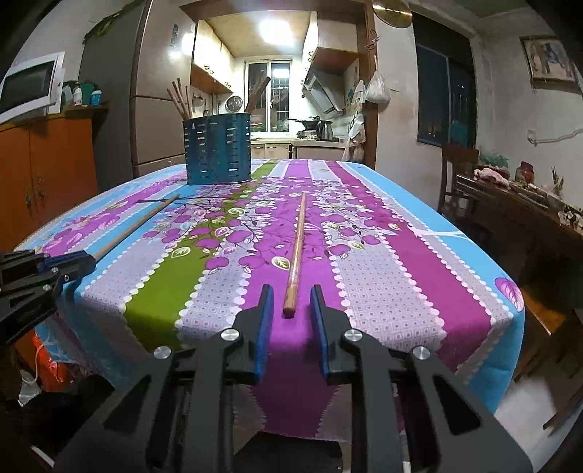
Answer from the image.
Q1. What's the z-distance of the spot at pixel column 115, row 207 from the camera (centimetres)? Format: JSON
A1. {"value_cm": 32.1}

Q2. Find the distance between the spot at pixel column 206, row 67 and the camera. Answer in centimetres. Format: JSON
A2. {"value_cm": 172.6}

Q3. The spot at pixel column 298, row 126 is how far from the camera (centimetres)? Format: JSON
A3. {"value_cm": 334.3}

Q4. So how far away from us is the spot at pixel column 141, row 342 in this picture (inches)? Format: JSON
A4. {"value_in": 4.5}

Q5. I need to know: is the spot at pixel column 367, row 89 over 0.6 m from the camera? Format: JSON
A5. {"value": true}

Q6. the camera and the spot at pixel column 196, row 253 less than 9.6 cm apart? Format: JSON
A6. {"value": false}

